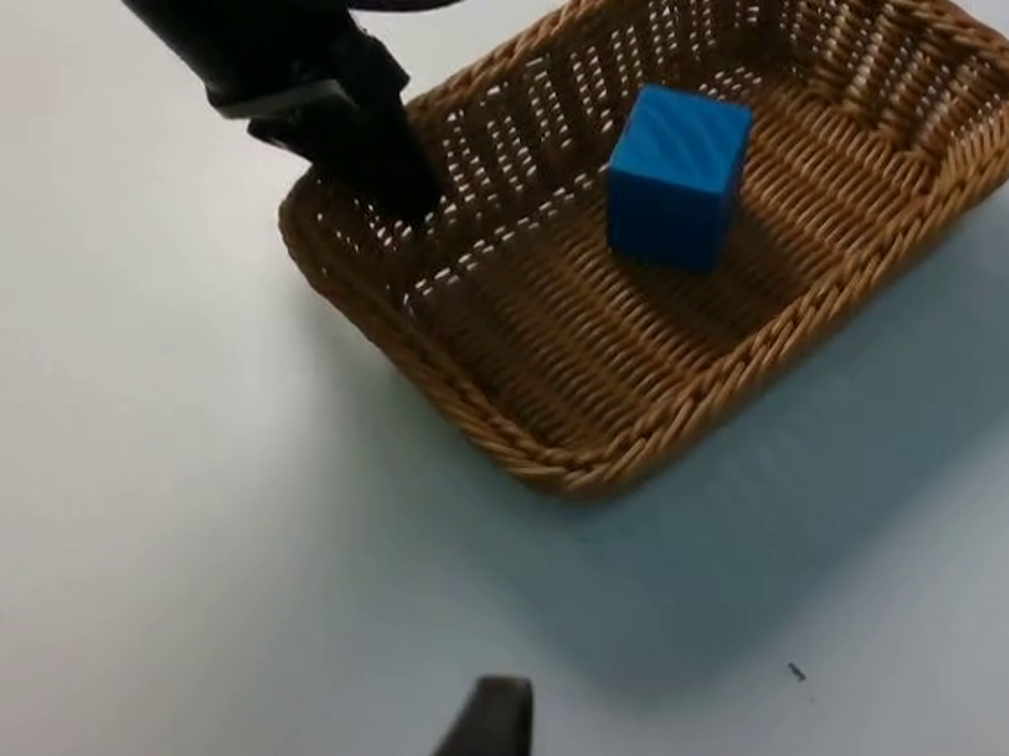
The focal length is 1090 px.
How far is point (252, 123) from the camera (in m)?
0.408
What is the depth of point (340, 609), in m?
0.428
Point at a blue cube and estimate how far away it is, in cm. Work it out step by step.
Position in the image: (678, 152)
Endpoints: (652, 261), (692, 94)
Size in the image = √((692 − 652)² + (261 − 94)²) = 172 px
Actual size ≈ 7.2 cm
Distance from the camera = focal length × actual size ÷ size in the image = 1090 × 7.2 ÷ 172 = 45.6 cm
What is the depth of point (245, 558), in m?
0.442
